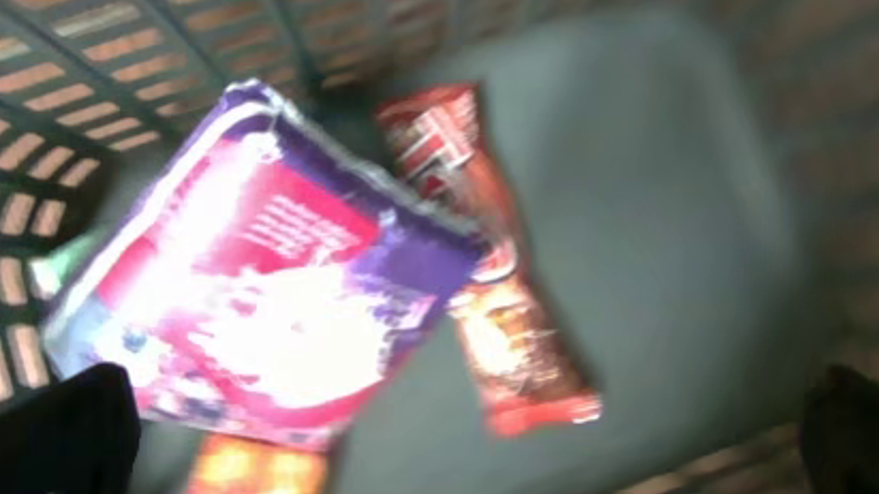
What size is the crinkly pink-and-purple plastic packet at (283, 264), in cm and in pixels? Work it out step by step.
True size ~ 12.6 cm
Edge pixels: (165, 417), (363, 162)
Apparent size = sqrt((363 - 165)**2 + (417 - 162)**2) = 323 px
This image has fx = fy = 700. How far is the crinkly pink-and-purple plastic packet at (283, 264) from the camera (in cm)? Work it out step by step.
Distance = focal length * true size / apparent size = 700 * 12.6 / 323 = 27.3 cm
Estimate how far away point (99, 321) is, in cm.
24.6
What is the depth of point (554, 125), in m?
0.370
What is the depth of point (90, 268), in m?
0.255
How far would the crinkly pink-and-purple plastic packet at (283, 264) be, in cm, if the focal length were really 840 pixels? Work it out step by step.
Distance = focal length * true size / apparent size = 840 * 12.6 / 323 = 32.8 cm
